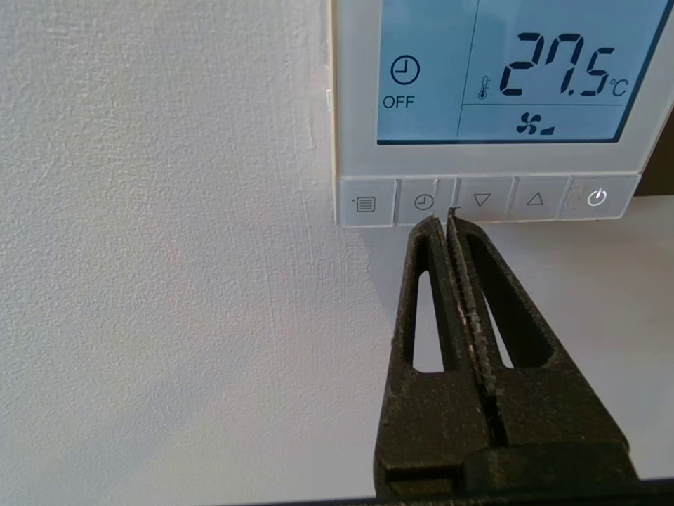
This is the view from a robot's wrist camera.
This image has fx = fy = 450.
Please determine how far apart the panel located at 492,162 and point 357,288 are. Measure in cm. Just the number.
7.0
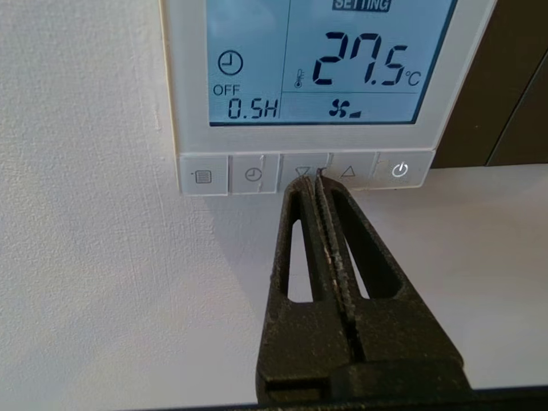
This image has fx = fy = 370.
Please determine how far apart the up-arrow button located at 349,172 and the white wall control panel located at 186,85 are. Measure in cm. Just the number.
5.9
